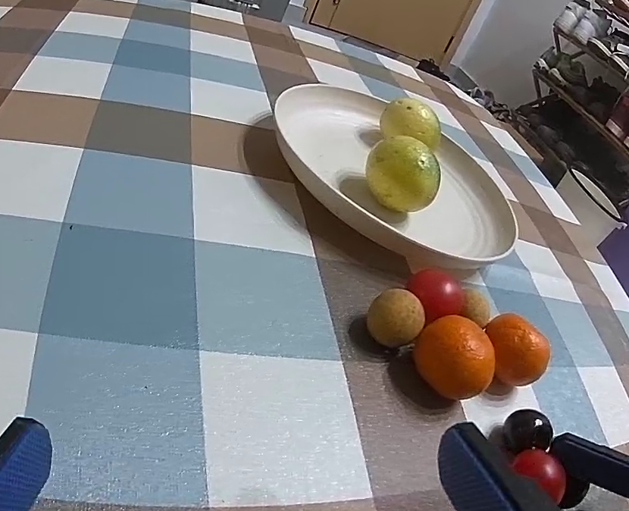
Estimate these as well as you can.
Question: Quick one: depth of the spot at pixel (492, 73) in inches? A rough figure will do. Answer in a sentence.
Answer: The z-distance from the camera to the spot at pixel (492, 73) is 92 inches.

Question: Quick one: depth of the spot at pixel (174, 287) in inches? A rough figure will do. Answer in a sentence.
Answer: The picture puts the spot at pixel (174, 287) at a depth of 8 inches.

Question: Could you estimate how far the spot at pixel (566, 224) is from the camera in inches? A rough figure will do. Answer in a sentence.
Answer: From the viewpoint of this photo, the spot at pixel (566, 224) is 19 inches away.

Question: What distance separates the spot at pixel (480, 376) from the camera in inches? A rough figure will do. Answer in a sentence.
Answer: The range from the camera to the spot at pixel (480, 376) is 8 inches.

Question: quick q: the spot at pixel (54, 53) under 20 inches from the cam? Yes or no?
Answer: Yes

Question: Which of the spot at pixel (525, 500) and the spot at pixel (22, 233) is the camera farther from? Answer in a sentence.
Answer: Comparing the spot at pixel (22, 233) and the spot at pixel (525, 500), the more distant object is the spot at pixel (22, 233).

